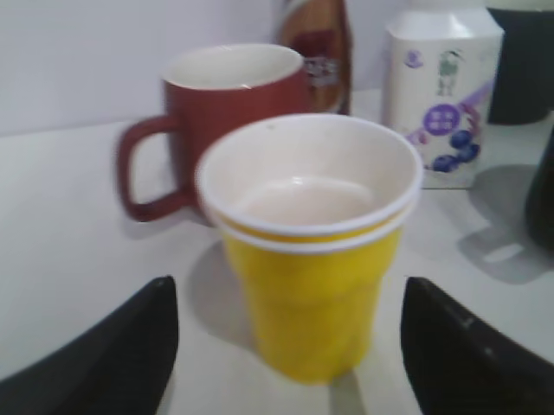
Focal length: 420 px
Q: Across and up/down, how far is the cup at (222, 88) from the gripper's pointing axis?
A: left by 2.9 cm, then up by 5.0 cm
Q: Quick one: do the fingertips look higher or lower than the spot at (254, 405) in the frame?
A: higher
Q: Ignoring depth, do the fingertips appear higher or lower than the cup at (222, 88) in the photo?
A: lower
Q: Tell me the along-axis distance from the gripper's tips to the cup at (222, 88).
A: 10.4 cm
